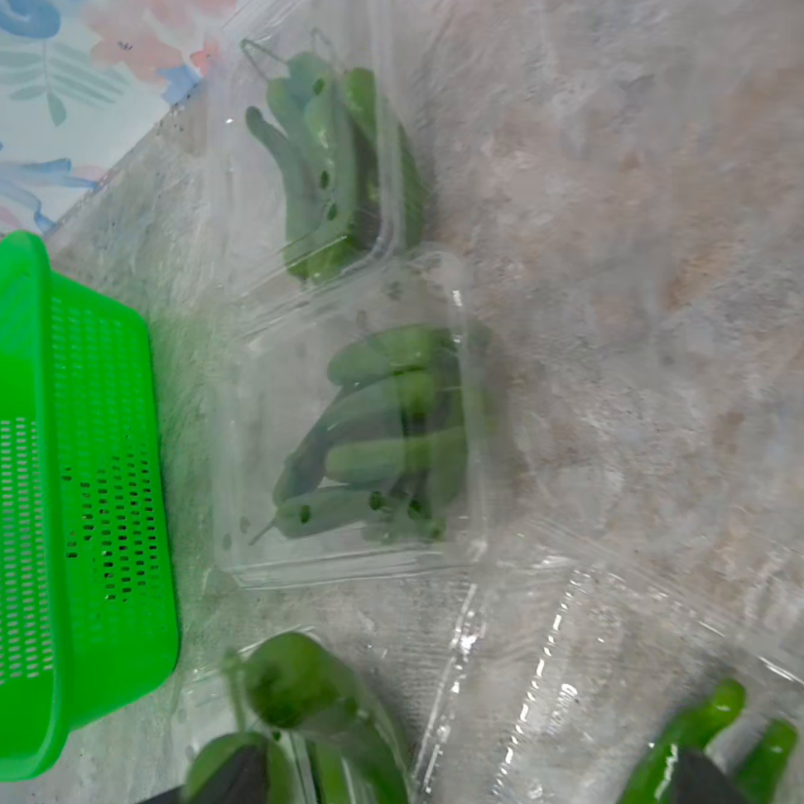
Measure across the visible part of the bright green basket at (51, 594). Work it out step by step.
True size ≈ 33.9 cm
Opposite edges: (29, 234), (58, 754)
Size in the image = √((58 - 29)² + (754 - 234)²) = 521 px
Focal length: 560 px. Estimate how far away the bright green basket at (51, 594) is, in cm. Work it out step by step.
Depth = focal length · true size / size in the image = 560 · 33.9 / 521 = 36.4 cm
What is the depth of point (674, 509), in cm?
23.8
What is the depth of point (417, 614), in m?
0.313
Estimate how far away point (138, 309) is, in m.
0.512
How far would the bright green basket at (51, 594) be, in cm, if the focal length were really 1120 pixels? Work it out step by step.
Depth = focal length · true size / size in the image = 1120 · 33.9 / 521 = 72.9 cm
